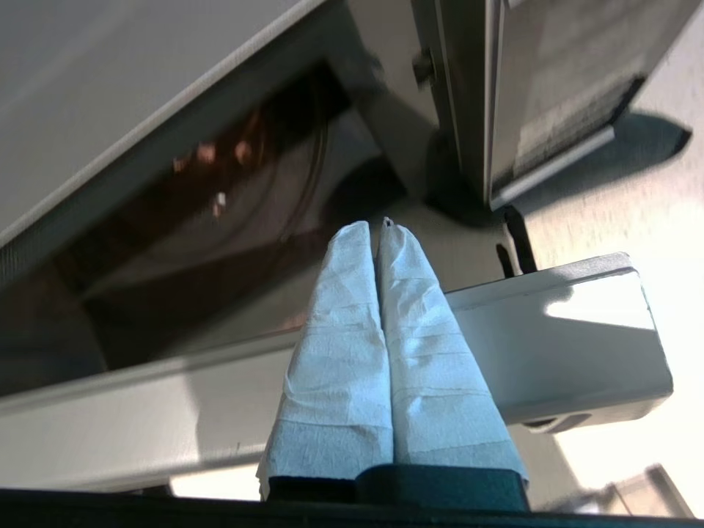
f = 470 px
What's the camera depth reading for point (663, 173)? -> Roughly 34.8 cm
Quick check: how far is point (625, 465) from point (590, 478)? -> Roughly 2.5 cm
Point (663, 173) from point (510, 209), distance? -> Roughly 10.6 cm
Guess how far point (625, 465) is from the lens. -> Roughly 33.6 cm
How far away from the viewer does point (383, 196) sit? -> Roughly 37.4 cm
What's the depth to point (300, 250)? -> Roughly 38.9 cm
Roughly how far is point (300, 250) from point (383, 196) in the actual scene? -> Roughly 8.0 cm
